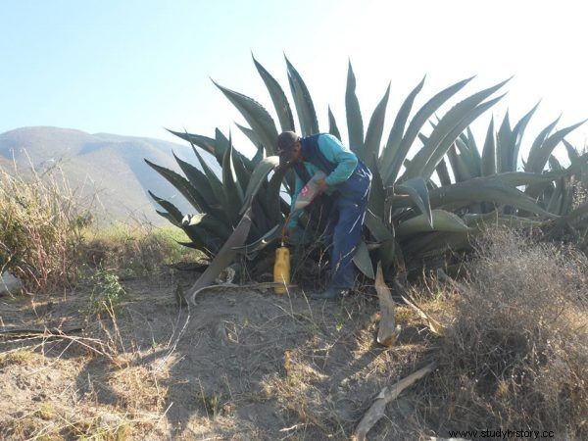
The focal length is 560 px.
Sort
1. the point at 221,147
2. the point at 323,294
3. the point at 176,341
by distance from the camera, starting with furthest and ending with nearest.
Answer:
the point at 221,147
the point at 323,294
the point at 176,341

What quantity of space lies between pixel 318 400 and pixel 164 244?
3.26m

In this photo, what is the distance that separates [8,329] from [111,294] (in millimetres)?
578

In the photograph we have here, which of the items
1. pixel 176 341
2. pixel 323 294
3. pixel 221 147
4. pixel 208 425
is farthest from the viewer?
pixel 221 147

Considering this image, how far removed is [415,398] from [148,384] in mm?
1391

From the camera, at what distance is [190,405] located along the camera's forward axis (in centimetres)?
273

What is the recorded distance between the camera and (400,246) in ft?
14.2

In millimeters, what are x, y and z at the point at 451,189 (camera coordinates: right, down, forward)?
(1194, -234, 4250)

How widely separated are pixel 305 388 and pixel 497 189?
211 cm

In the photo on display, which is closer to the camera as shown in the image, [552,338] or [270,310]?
[552,338]

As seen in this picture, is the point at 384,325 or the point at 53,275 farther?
the point at 53,275

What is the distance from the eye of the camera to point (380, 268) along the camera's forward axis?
3904mm

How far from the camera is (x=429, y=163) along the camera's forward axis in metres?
4.66

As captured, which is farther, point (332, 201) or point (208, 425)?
point (332, 201)

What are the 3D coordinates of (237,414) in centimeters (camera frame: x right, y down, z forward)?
(-27, 94, 272)

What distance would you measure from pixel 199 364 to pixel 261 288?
99 centimetres

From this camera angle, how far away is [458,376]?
3.10 meters

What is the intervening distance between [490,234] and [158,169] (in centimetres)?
252

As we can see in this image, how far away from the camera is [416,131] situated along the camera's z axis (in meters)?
4.55

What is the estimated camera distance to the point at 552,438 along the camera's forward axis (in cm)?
269

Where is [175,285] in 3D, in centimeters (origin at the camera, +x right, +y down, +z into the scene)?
(-92, 51, 435)

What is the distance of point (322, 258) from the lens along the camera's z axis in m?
4.35

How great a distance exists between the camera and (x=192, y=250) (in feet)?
19.0
